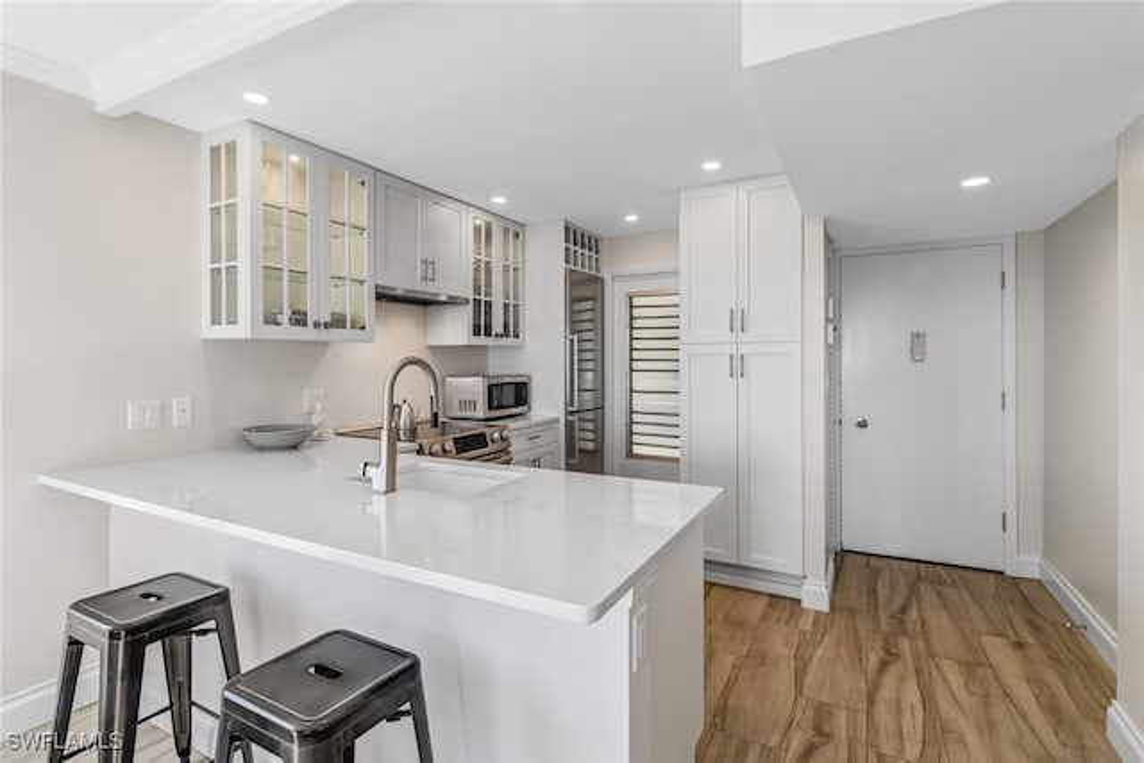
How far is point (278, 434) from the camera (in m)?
2.61
